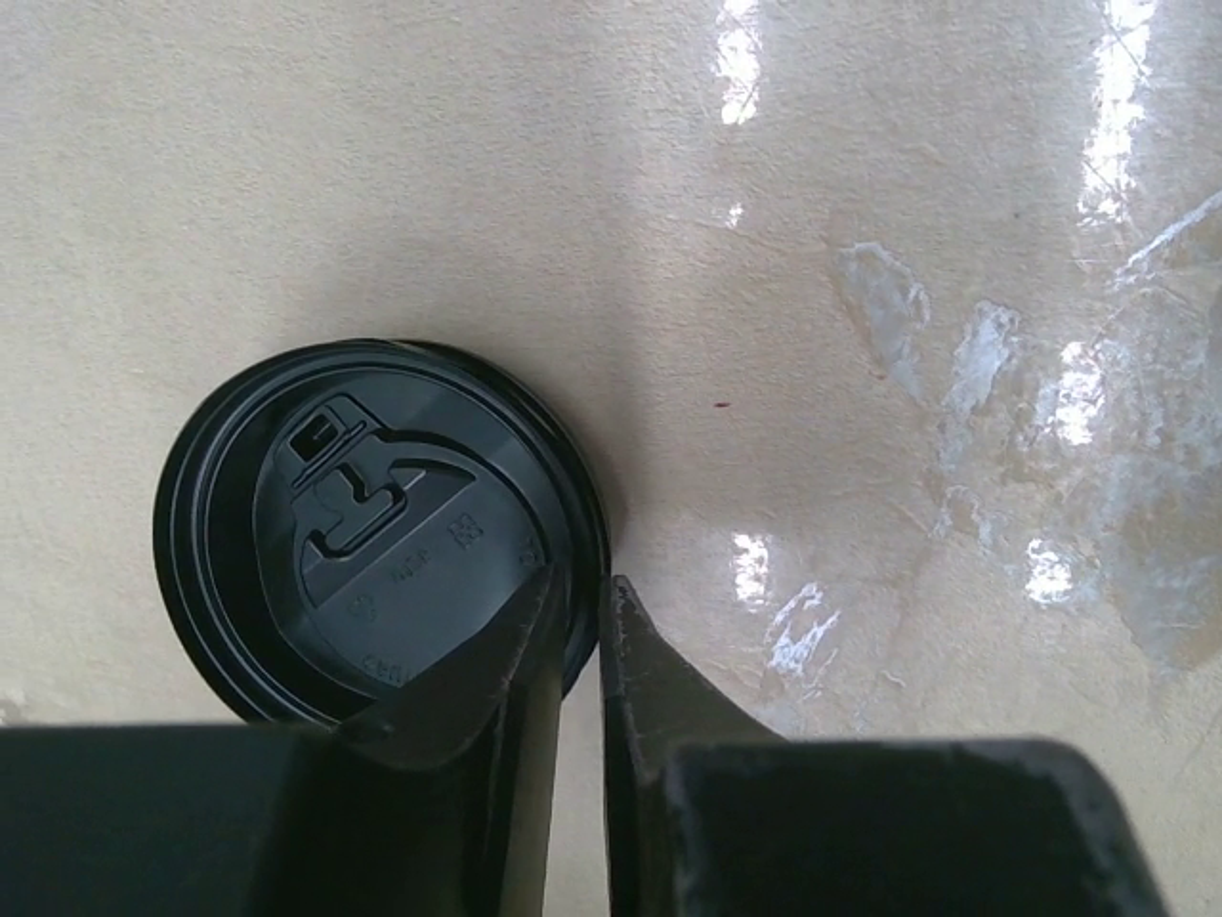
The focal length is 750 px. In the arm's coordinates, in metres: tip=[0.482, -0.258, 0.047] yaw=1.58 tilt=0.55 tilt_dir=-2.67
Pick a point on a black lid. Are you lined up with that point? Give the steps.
Black lid: at (363, 495)
Where the gripper would land: (617, 530)
Offset right in the picture ≈ -0.050 m
Offset up in the picture ≈ 0.012 m
Picture right, in the arm's axes = (cos(yaw), sin(yaw)) = (cos(1.58), sin(1.58)) = (-0.009, 1.000)
Picture up, in the arm's axes = (-sin(yaw), cos(yaw)) = (-1.000, -0.009)
Move = offset right × picture right + offset up × picture up = -0.050 × (-0.009, 1.000) + 0.012 × (-1.000, -0.009) = (-0.012, -0.050) m
Target = tip + move = (0.482, -0.258) + (-0.012, -0.050) = (0.470, -0.308) m
Length of the move = √((-0.012)² + (-0.050)²) = 0.051 m
Lined up (within 0.02 m)? 0.051 ≥ 0.02, so no
